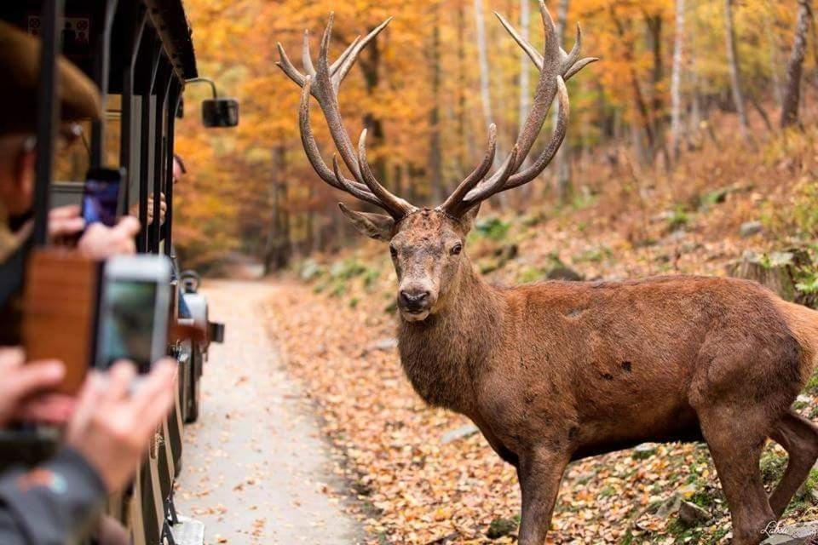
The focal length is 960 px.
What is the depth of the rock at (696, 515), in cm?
636.3
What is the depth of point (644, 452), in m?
8.094
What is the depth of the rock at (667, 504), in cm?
674.0
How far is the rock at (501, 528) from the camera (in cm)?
732.8
